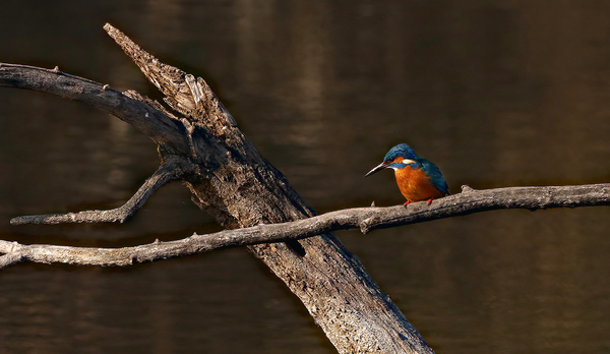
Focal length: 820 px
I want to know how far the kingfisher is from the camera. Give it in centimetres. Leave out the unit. 111.3
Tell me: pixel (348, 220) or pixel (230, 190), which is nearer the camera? pixel (348, 220)
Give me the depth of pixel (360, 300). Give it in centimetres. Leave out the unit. 121.4
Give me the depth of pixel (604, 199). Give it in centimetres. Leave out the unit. 102.5
